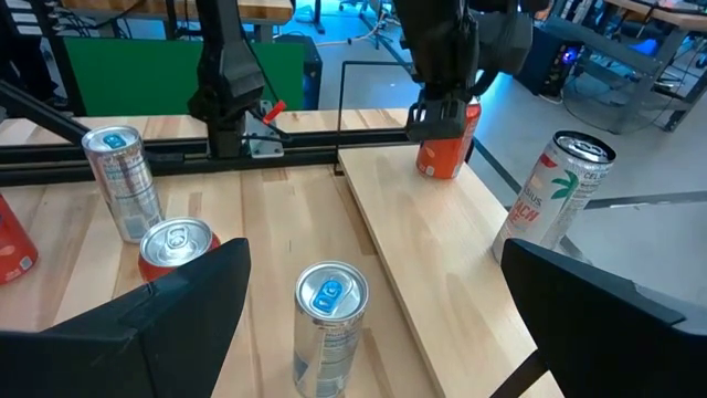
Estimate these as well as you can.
The spot at pixel [467, 63] — depth (m)? Round it. Number only. -> 0.3
I want to know how far the spot at pixel [50, 128] is from the camera. Give it in m. Round it. Number only. -> 0.5
From the camera, how far is the spot at pixel [631, 102] (m)? Round it. Number only. -> 2.6
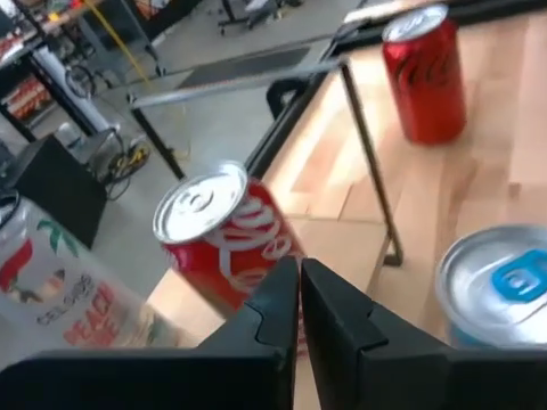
The spot at pixel [226, 117] — depth (m)? Round it. Number only. -> 2.7
I want to know how far the spot at pixel [133, 82] is from the camera. Give it in m. Round it. Number only. -> 3.9
From the camera, how far is the spot at pixel [111, 123] (m)? Round it. Number only. -> 3.3
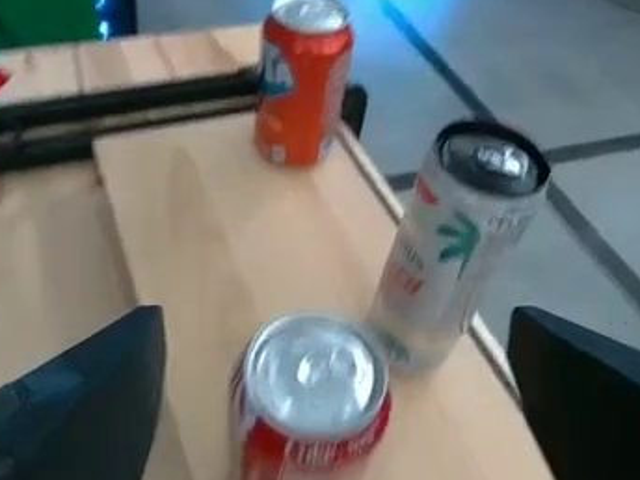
The spot at pixel [393, 147] — depth (m)? Round it. Number only. -> 1.9
I want to know how far the spot at pixel [477, 471] is from the camera. Give it in m. Round it. Number only. -> 0.3
From the camera, how far is the spot at pixel [26, 255] (m)? Round it. Number only. -> 0.4
